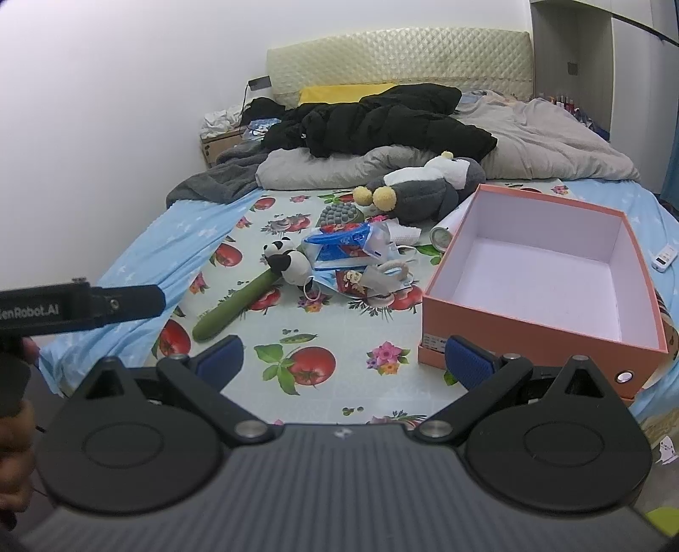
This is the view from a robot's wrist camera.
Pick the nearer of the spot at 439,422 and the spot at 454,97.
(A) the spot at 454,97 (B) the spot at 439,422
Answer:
B
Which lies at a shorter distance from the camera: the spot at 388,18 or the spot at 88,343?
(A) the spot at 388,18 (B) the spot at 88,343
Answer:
B
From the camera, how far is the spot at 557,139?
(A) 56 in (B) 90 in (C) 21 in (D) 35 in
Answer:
D
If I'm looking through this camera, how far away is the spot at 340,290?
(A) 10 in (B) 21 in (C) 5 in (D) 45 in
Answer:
B
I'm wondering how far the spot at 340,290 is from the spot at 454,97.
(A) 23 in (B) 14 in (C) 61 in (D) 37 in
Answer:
D
